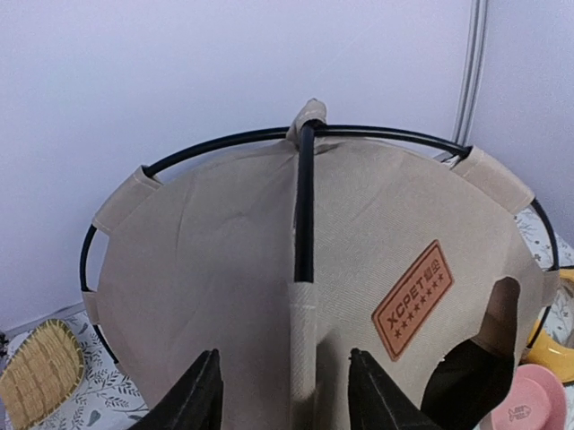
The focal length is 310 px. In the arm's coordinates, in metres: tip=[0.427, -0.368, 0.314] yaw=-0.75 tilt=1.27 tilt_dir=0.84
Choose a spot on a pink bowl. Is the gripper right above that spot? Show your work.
Pink bowl: at (515, 416)
Where the gripper would land: (285, 365)
Gap right in the image ≈ 0.278 m
Gap up in the image ≈ -0.027 m
Image right, in the arm's axes = (cos(yaw), sin(yaw)) = (cos(-0.75), sin(-0.75)) = (0.732, -0.682)
Image up, in the arm's axes = (-sin(yaw), cos(yaw)) = (0.682, 0.732)
Move = gap right × image right + gap up × image up = 0.278 × (0.732, -0.682) + (-0.027) × (0.682, 0.732) = (0.185, -0.209) m
Target = tip + move = (0.427, -0.368) + (0.185, -0.209) = (0.612, -0.577) m
Distance to move = √(0.185² + (-0.209)²) = 0.279 m
Lined up (within 0.02 m)? 0.279 ≥ 0.02, so no
